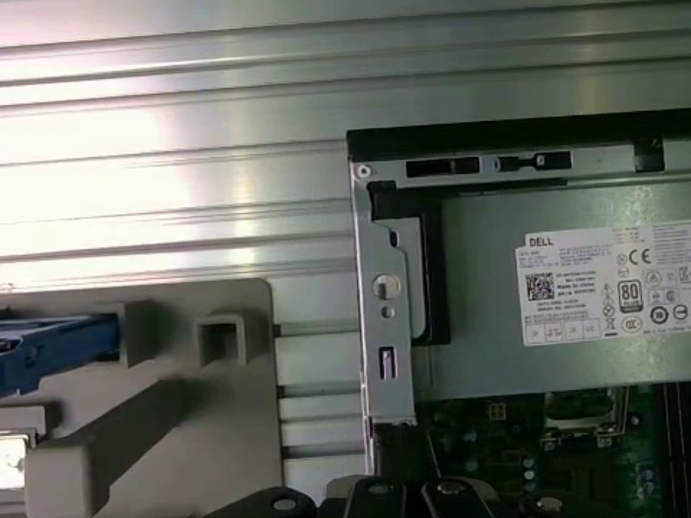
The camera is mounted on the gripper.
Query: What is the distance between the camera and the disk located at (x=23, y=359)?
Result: 242 millimeters
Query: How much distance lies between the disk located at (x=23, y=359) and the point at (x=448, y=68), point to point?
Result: 295 millimeters
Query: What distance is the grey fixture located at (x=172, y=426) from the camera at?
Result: 361 millimeters
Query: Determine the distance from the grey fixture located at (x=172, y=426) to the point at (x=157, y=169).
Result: 166 millimeters
